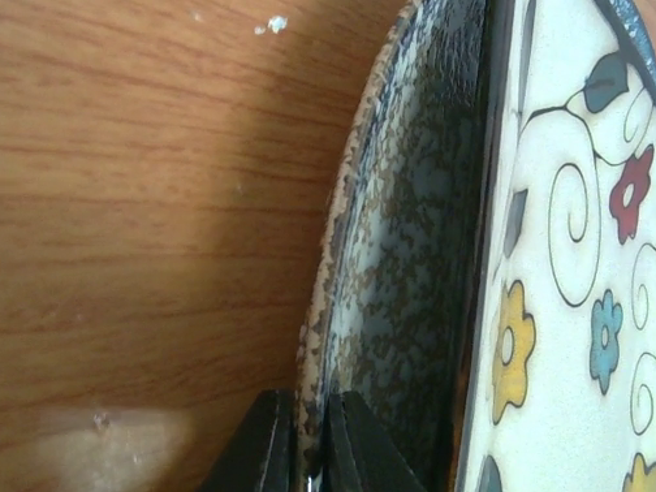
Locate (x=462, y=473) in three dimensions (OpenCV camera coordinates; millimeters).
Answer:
(27, 45, 103)

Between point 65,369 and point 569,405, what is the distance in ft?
0.465

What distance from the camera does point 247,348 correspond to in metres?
0.098

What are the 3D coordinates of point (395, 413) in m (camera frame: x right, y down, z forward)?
(0.014, 0.034, 0.106)

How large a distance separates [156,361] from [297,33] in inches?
2.80

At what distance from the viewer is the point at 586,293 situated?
0.540 feet

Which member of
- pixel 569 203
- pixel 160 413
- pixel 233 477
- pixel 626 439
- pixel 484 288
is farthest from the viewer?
pixel 626 439

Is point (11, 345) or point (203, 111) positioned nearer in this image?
point (11, 345)

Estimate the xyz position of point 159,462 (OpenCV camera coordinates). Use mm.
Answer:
(-29, 37, 85)

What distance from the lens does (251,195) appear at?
0.322 feet

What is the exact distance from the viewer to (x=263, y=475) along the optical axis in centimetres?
6.3

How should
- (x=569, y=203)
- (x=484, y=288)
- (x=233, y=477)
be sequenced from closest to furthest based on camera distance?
(x=233, y=477) → (x=484, y=288) → (x=569, y=203)

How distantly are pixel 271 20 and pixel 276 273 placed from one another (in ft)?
0.168

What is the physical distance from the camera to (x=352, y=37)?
118 millimetres

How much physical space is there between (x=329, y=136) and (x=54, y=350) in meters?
0.070

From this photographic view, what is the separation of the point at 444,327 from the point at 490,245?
22 mm

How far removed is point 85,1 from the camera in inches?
2.96

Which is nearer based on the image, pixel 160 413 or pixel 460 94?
pixel 160 413

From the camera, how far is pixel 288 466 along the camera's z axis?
7.5 centimetres

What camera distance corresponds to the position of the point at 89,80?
0.076m

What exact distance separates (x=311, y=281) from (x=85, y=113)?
0.182 feet

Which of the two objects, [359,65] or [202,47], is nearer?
[202,47]

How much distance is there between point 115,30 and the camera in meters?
0.078
